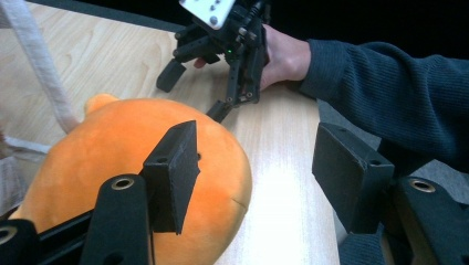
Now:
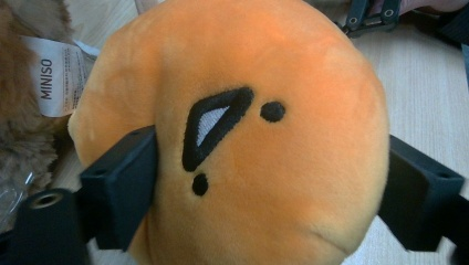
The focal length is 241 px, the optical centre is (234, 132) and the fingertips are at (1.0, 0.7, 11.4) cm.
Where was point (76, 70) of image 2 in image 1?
[12, 175]
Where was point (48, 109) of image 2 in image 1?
out of view
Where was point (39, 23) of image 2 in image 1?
out of view
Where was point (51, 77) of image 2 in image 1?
out of view
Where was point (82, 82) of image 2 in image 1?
[17, 182]
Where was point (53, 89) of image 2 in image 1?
out of view
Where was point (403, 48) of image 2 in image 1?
[278, 104]
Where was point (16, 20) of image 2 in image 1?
out of view
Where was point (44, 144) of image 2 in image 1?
out of view
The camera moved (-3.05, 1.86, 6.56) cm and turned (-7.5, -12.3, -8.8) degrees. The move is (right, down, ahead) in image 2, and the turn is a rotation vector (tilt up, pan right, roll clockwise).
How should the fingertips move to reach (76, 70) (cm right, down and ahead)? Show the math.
Same point in image 1: (12, 175)
Lens distortion: small
With the camera's turn undone = (12, 175) rotated by (7.5, 12.3, 8.8) degrees = (93, 114)
Disparity in y = 114 − 70 = 44 px
Pixels from centre = 114 − 132 = -18 px
Depth = (focal length × move down − pixels from centre × move ahead) ÷ disparity = (241 × 1.86 − (-18) × 6.56) ÷ 44 = (448.26 − (-118.08)) ÷ 44 = 566.34 ÷ 44 = 12.9 cm
Right of the camera = (x − centre x) × depth ÷ focal length = (76 − 234) × 12.9 ÷ 241 = -8.5 cm
Down from the camera = (y − centre y) × depth ÷ focal length = (70 − 132) × 12.9 ÷ 241 = -3.3 cm
Offset = (right, down, depth) − fingertips = (-8.5, -3.3, 12.9) − (1.0, 0.7, 11.4) = (-9.5, -4.0, 1.5) cm
Between the fingers? no
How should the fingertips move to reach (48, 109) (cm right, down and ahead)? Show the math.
Same point in image 1: out of view, so can't triangulate
Depth by eye ≈ 11.7 cm
Right of the camera ≈ -9.2 cm
Down from the camera ≈ -1.1 cm
Offset = (right, down, depth) − fingertips = (-9.2, -1.1, 11.7) − (1.0, 0.7, 11.4) = (-10.2, -1.8, 0.3) cm
Between the fingers? no
